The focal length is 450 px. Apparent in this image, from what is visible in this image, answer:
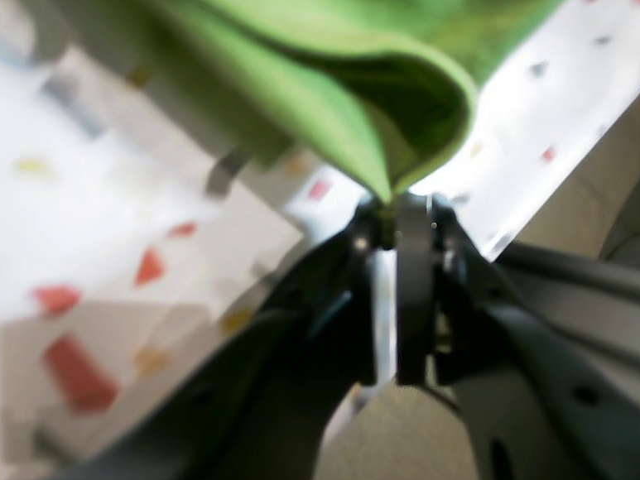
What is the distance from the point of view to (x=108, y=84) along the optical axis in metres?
0.113

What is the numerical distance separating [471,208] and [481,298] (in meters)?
0.076

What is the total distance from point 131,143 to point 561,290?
0.593 ft

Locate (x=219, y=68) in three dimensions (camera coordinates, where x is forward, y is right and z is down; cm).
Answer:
(11.4, -2.3, -4.1)

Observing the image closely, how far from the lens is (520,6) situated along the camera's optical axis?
0.424 ft

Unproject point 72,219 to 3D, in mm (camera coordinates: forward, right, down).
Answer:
(114, -55, -4)

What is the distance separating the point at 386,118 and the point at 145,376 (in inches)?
3.59

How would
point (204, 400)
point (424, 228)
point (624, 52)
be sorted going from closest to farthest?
point (204, 400)
point (424, 228)
point (624, 52)

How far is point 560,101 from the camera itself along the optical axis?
161 mm

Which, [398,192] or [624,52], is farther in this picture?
[624,52]

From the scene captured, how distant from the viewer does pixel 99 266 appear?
117mm

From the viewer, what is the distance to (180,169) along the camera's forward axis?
0.395 ft

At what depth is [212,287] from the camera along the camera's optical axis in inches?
5.00

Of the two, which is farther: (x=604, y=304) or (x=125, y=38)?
(x=604, y=304)

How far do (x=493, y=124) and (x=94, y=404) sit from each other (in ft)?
0.478

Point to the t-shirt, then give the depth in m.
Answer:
[324,21], 0.121 m

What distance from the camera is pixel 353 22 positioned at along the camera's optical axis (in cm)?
12.6

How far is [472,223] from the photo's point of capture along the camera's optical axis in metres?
0.149
